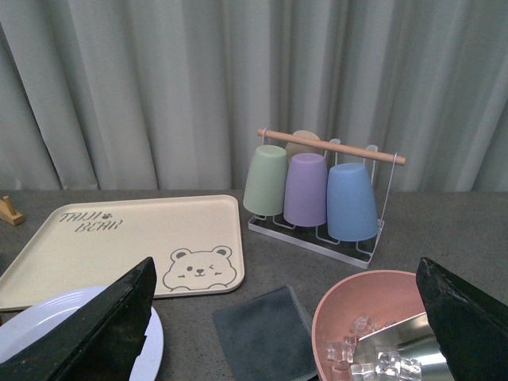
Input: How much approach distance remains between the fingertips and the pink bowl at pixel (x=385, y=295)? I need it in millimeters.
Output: 191 millimeters more.
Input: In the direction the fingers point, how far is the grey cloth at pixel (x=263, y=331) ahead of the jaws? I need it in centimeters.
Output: It's 18.6 centimeters.
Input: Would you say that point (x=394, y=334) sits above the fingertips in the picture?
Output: No.
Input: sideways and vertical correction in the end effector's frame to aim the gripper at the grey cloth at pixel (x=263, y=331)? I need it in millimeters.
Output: Shift 3 millimeters right and 285 millimeters down.
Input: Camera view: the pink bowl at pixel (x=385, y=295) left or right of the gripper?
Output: Going by the photo, right.
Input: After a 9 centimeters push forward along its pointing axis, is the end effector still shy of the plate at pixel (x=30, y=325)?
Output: yes
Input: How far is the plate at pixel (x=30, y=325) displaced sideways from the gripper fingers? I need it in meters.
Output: That's 0.297 meters left.
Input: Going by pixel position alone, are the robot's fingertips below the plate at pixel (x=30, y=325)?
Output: No.
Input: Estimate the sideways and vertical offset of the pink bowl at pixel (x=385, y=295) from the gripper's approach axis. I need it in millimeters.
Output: Shift 149 millimeters right and 225 millimeters down.
